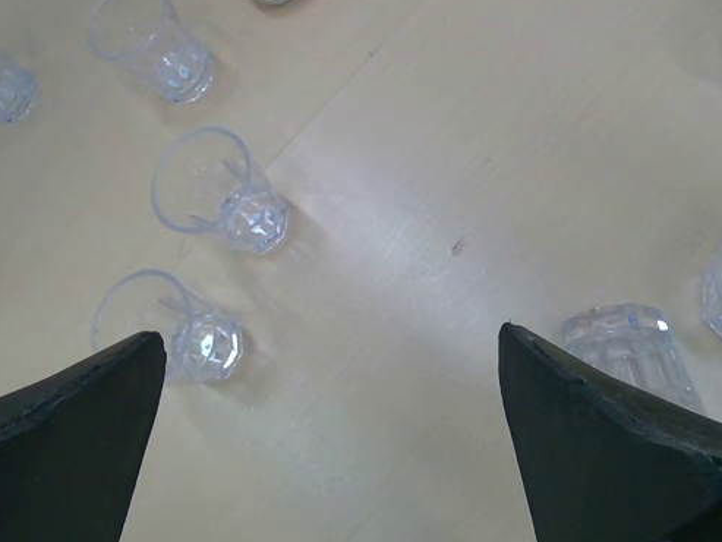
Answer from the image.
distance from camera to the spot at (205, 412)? About 35.9 cm.
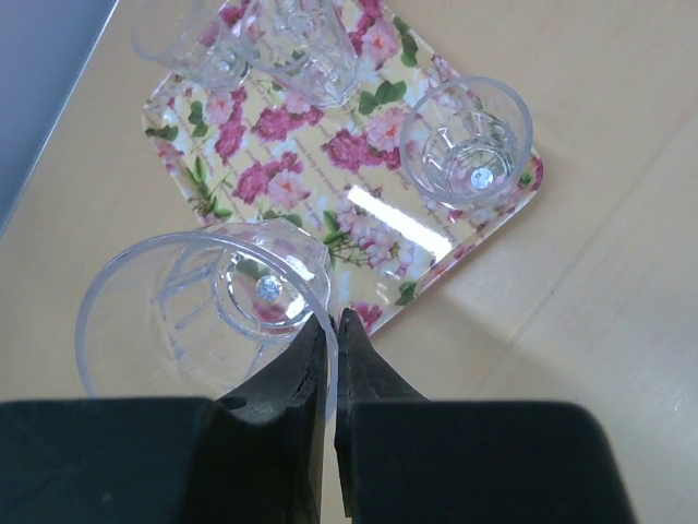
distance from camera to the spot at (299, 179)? About 32.8 cm.
